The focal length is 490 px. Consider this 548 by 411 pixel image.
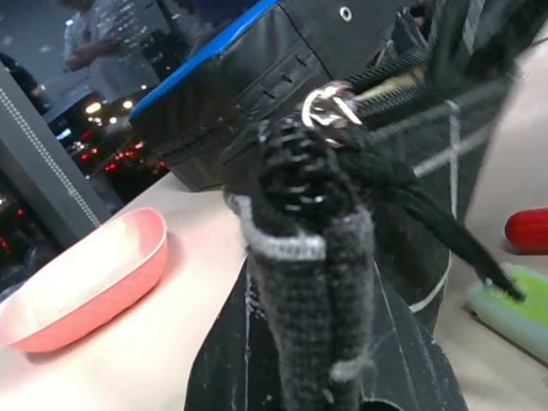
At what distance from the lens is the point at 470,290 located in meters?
0.19

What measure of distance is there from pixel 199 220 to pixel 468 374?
1.096 feet

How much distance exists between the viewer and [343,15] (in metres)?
0.45

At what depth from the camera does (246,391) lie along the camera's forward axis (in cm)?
6.1

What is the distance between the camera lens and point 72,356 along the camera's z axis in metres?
0.35

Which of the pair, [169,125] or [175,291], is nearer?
[175,291]

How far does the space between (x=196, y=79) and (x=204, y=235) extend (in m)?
0.13

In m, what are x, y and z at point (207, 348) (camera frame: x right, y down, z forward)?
(-0.010, 0.021, 0.069)

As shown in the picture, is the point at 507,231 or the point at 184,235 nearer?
the point at 507,231

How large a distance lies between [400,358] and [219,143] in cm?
38.9

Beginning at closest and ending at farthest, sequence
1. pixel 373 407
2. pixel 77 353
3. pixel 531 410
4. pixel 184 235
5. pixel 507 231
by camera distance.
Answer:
1. pixel 373 407
2. pixel 531 410
3. pixel 507 231
4. pixel 77 353
5. pixel 184 235

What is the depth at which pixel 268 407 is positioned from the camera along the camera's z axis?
5.9 cm

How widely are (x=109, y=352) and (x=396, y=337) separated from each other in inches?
11.73

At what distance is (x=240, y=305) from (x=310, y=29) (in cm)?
38.9

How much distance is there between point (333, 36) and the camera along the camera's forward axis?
43.8 centimetres

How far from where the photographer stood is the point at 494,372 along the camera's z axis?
164mm

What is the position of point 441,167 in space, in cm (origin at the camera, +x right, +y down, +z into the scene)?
(3.8, -0.9, 11.3)

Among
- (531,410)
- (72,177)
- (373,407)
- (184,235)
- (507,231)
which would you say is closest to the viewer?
(373,407)

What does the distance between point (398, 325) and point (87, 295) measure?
382mm

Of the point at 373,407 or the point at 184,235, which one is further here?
the point at 184,235

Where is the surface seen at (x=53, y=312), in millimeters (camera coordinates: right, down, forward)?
(-181, 89, 389)

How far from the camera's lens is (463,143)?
4.56 inches

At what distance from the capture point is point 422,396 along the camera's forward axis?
0.202 ft
